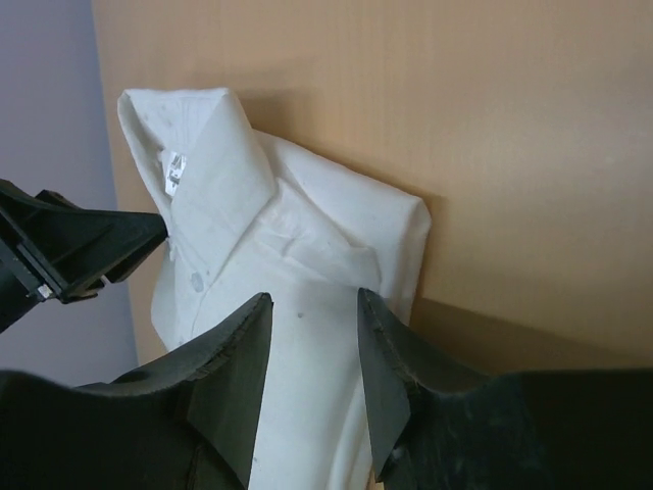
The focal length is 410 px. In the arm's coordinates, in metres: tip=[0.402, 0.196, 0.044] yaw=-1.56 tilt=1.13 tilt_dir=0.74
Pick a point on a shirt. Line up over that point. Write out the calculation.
Shirt: at (286, 236)
Going straight down, the gripper lands at: (339, 295)
Error right in the picture ~ -0.030 m
Error up in the picture ~ 0.020 m
Picture right, in the arm's axes = (cos(yaw), sin(yaw)) = (cos(-1.56), sin(-1.56)) = (0.011, -1.000)
Picture up, in the arm's axes = (-sin(yaw), cos(yaw)) = (1.000, 0.011)
Move = error right * picture right + error up * picture up = -0.030 * (0.011, -1.000) + 0.020 * (1.000, 0.011) = (0.020, 0.030) m
Target = tip + move = (0.402, 0.196) + (0.020, 0.030) = (0.422, 0.226) m
Distance to move = sqrt(0.020**2 + 0.030**2) = 0.036 m
Lined up before the move (within 0.02 m)? 0.036 >= 0.02, so no
